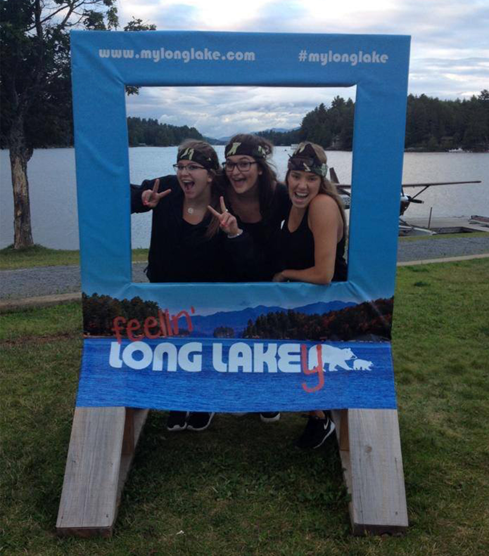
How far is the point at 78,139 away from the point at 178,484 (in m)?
1.95

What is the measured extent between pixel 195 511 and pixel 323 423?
42.3 inches

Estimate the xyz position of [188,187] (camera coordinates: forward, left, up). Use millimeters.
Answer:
(3043, 288, 462)

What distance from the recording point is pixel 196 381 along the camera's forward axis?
10.3ft

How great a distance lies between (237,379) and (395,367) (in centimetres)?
236

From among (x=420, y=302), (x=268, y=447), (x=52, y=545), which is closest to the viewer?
(x=52, y=545)

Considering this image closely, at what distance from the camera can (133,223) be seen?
311 centimetres

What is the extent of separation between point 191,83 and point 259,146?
447mm

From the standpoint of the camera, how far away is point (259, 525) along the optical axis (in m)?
2.99

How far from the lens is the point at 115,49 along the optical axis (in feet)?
9.30

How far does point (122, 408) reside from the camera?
3.09 m

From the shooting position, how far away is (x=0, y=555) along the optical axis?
2.76 metres

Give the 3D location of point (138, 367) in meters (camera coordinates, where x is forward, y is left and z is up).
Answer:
(3.14, 0.56, -0.47)

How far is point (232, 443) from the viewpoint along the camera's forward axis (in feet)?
12.6

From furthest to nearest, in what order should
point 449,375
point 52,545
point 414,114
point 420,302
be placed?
point 414,114 > point 420,302 > point 449,375 > point 52,545

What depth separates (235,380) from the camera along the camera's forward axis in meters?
3.15

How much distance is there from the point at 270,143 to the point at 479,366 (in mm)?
3181

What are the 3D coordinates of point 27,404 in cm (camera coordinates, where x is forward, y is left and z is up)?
(435, 158, -92)

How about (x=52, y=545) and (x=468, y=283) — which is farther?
(x=468, y=283)

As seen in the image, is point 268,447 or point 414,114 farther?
point 414,114

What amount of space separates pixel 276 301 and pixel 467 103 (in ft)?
241

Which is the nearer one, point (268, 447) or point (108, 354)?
point (108, 354)

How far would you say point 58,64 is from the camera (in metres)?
17.2
